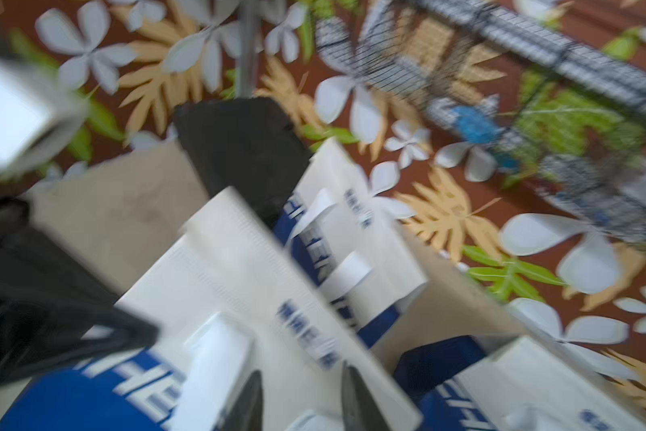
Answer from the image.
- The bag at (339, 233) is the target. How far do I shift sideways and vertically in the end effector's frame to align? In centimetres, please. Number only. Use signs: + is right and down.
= (4.2, 5.5)
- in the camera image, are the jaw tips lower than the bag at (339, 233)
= yes
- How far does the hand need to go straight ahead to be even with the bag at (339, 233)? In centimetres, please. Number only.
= 21.6
